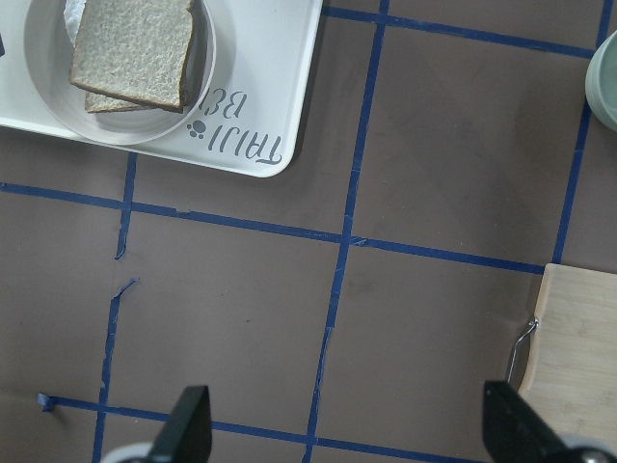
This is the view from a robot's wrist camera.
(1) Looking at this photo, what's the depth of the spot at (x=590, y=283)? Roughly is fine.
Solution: 490 millimeters.
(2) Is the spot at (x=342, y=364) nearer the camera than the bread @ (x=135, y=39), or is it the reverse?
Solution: The bread @ (x=135, y=39).
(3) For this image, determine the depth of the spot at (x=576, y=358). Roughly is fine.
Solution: 495 millimeters.
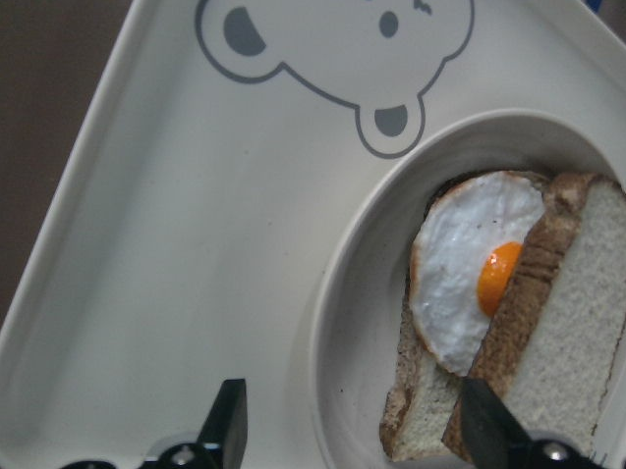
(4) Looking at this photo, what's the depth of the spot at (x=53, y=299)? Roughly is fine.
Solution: 178 millimeters.
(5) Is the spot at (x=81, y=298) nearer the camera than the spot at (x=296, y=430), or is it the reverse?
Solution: The spot at (x=81, y=298).
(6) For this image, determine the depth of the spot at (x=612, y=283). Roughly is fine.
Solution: 226 millimeters.
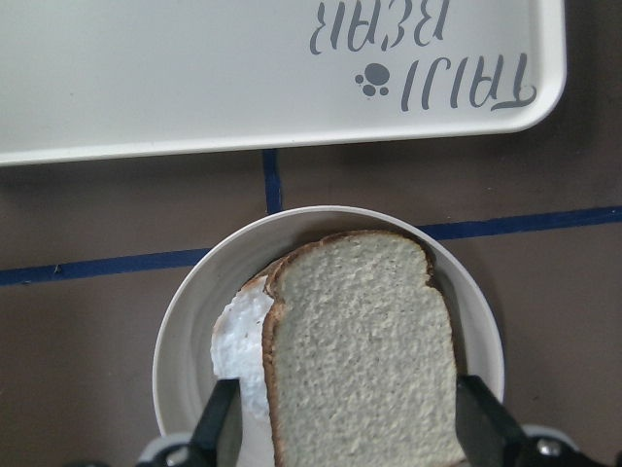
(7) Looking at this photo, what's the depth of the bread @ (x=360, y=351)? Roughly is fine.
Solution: 235 millimeters.
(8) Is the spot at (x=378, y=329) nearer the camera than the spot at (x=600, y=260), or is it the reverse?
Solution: The spot at (x=378, y=329).
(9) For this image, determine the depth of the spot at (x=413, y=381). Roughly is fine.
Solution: 239 millimeters.
